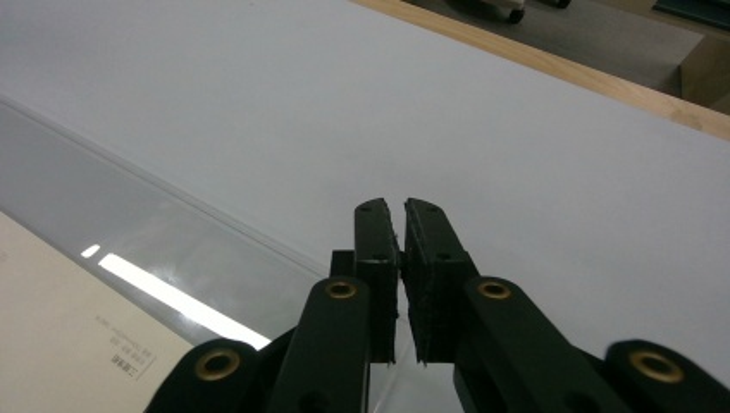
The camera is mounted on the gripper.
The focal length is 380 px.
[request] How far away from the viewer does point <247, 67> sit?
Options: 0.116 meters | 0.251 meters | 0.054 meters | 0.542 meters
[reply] 0.251 meters
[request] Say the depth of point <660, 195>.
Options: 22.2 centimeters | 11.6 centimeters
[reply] 22.2 centimeters
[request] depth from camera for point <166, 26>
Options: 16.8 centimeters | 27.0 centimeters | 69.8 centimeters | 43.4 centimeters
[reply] 27.0 centimeters
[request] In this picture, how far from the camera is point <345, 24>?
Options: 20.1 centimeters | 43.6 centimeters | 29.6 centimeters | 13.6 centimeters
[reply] 29.6 centimeters
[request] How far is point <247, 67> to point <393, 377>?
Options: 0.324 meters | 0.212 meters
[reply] 0.212 meters
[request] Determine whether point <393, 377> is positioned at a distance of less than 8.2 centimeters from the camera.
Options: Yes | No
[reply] No
